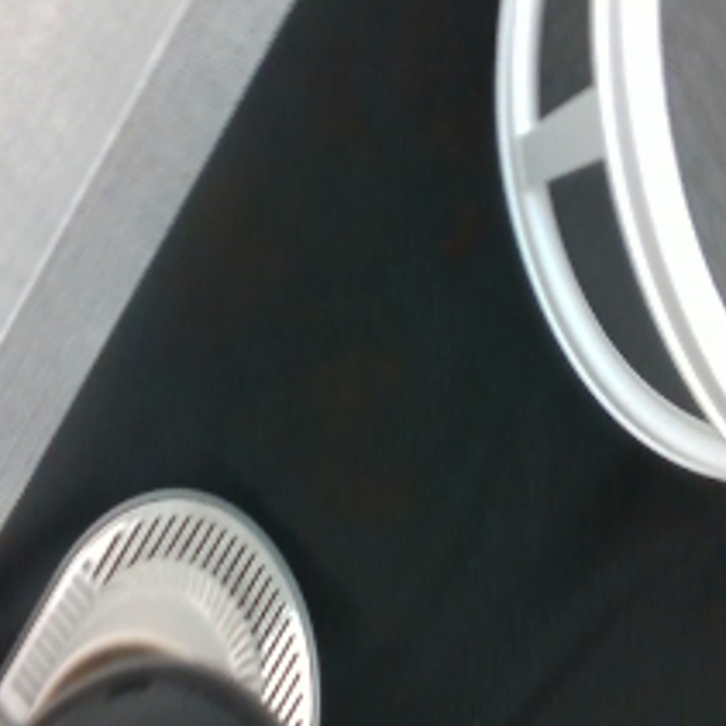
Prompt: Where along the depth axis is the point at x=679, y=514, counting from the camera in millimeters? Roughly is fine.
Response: 480

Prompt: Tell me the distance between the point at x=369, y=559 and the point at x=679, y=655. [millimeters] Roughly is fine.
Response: 181

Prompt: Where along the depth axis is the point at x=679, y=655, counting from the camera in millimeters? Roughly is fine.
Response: 482

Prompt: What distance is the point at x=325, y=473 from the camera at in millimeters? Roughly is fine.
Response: 465

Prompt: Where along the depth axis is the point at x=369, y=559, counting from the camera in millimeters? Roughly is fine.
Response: 467

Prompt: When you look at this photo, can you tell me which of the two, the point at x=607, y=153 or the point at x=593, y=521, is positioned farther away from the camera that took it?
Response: point at x=593, y=521

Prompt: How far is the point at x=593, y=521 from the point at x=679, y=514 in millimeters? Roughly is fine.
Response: 50

